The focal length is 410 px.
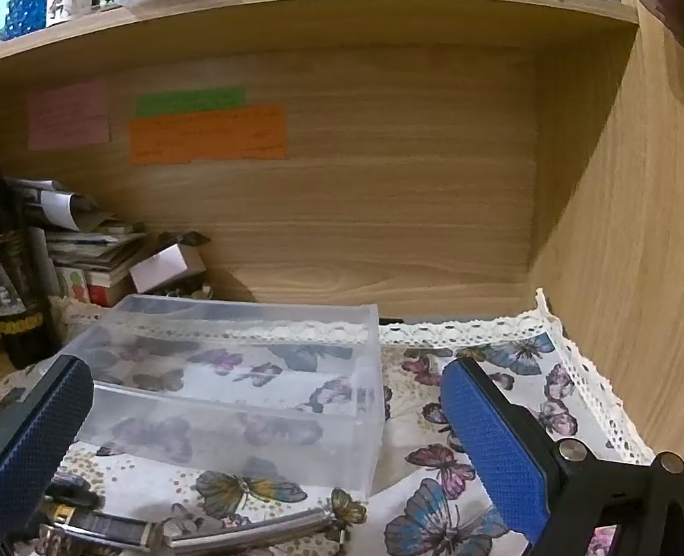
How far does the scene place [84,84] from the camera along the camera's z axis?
43.0cm

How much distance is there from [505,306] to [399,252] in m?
0.174

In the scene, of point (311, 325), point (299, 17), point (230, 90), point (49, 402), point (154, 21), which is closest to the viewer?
point (49, 402)

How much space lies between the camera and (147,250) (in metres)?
0.441

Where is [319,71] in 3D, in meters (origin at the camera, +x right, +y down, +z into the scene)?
(-0.019, -0.237, 0.438)

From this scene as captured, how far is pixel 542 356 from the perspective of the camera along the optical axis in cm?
41.8

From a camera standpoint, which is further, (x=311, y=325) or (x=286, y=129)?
(x=286, y=129)

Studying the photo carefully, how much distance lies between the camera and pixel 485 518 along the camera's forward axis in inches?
9.46

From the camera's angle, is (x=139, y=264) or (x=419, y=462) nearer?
(x=419, y=462)

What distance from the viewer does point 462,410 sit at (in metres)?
0.104

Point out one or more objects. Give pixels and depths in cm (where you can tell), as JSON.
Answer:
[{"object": "wooden wall", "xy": [680, 271]}, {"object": "clear plastic box", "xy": [237, 378]}, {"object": "butterfly cloth", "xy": [451, 526], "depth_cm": 23.8}, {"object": "silver metal tube", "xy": [251, 532], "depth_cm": 22.0}, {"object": "dark gold-banded cylinder", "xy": [106, 526], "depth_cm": 20.2}, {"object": "wine bottle", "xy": [6, 251], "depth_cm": 32.4}]

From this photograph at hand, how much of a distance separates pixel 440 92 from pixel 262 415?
0.398 metres

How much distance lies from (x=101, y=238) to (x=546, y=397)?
0.502 metres

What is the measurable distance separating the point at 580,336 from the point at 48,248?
588mm

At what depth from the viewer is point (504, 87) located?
0.440 m

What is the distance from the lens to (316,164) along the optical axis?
0.481m

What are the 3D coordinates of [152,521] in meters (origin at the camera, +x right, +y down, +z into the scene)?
(-0.120, 0.170, 0.226)

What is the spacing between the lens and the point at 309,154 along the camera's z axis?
47.6cm
